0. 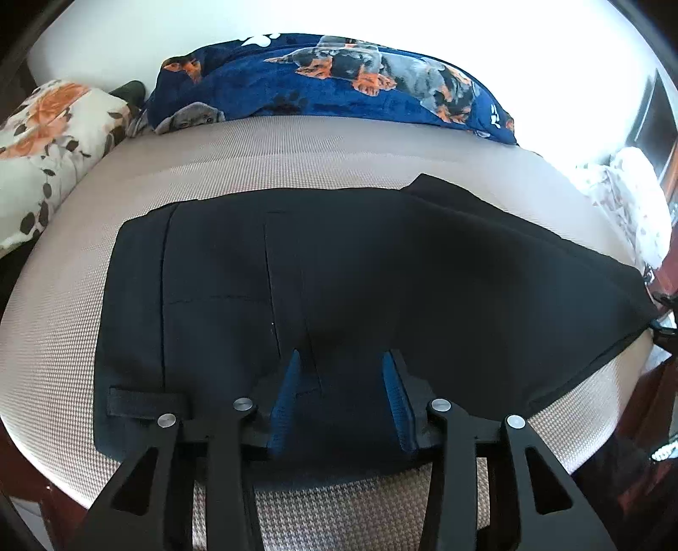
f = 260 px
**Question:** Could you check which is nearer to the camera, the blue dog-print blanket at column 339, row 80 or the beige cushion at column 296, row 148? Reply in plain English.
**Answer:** The beige cushion is closer.

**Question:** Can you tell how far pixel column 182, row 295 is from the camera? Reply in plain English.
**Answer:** 13.3 cm.

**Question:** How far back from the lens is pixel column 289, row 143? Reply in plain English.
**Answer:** It's roughly 32.7 cm from the lens.

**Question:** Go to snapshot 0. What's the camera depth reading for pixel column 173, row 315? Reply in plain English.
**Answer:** It's roughly 12.6 cm from the lens.

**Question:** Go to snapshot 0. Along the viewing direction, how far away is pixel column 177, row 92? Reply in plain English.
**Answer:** Roughly 31.1 cm from the viewpoint.

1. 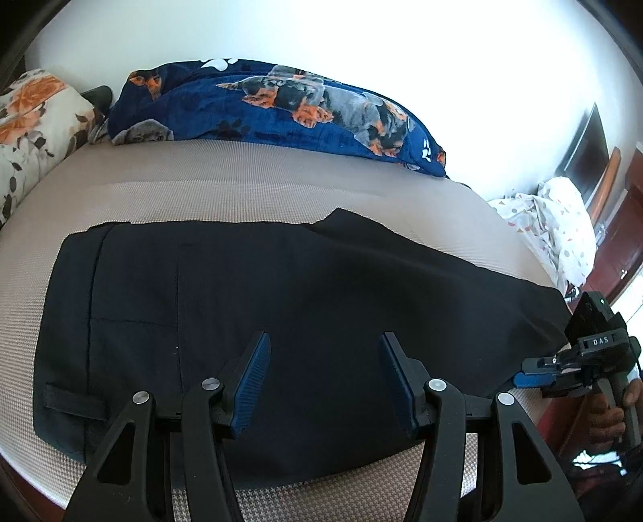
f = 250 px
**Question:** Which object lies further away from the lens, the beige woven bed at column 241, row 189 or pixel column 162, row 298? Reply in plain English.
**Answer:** The beige woven bed at column 241, row 189 is further away.

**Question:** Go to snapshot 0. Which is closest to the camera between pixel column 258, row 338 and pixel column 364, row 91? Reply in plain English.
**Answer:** Pixel column 258, row 338, it seems.

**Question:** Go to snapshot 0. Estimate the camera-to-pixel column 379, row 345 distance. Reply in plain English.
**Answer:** 14.4 cm, roughly.

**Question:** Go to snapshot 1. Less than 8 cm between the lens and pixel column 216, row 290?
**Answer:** No.

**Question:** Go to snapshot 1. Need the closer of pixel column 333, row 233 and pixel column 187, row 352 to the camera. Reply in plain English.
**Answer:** Going with pixel column 187, row 352.

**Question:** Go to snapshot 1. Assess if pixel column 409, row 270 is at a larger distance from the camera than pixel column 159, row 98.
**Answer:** No.

